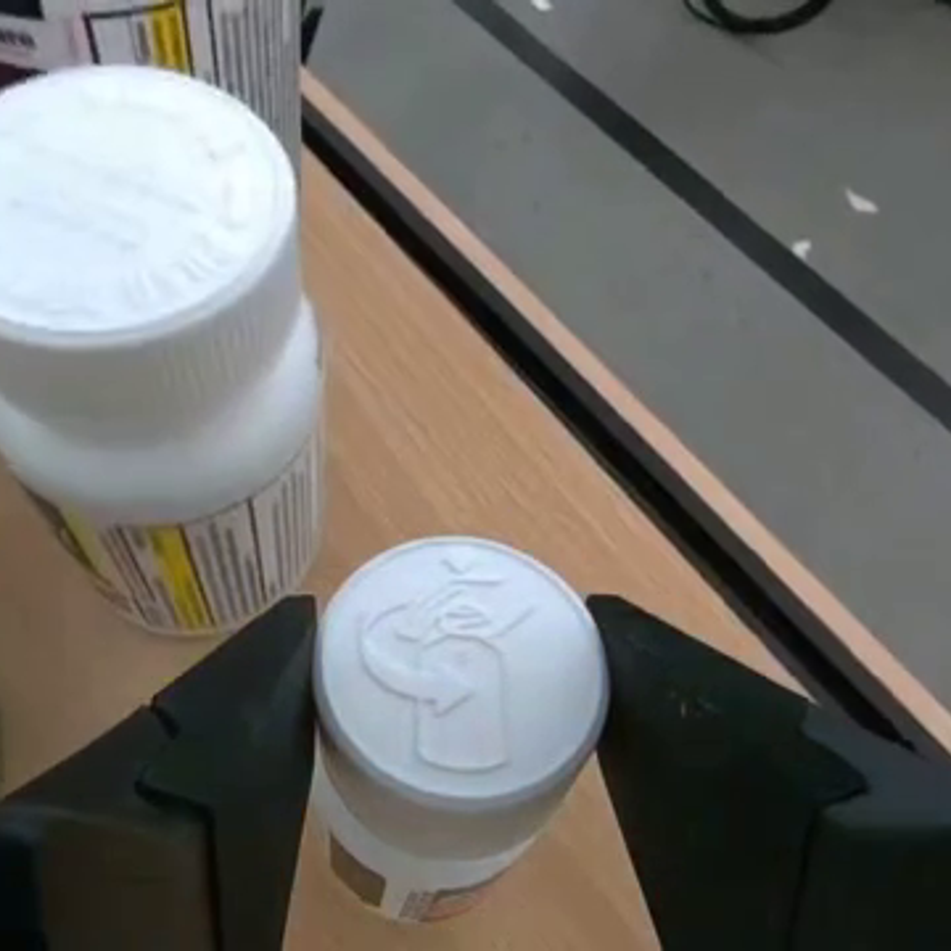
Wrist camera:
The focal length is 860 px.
Q: If this image were rotated 180 degrees, on which side of the cap at pixel (458, 648) would the white-capped bottle at pixel (106, 186) be, left or right?
A: right
Q: Turned a quarter turn counterclockwise, would the cap at pixel (458, 648) sit above the white-capped bottle at pixel (106, 186) in the picture?
A: yes
